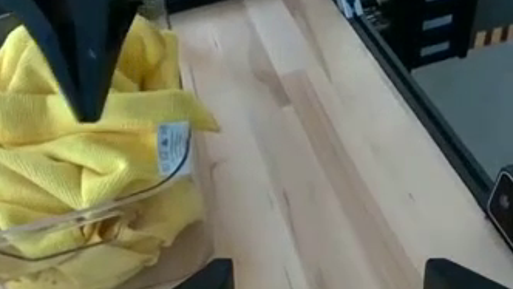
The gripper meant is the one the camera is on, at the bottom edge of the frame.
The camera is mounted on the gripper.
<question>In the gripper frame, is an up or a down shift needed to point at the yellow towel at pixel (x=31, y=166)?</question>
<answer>Down</answer>
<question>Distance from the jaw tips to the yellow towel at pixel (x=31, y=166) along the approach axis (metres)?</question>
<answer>0.188 meters</answer>
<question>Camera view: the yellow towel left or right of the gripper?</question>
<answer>Left</answer>
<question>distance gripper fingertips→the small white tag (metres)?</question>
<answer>0.216 meters</answer>
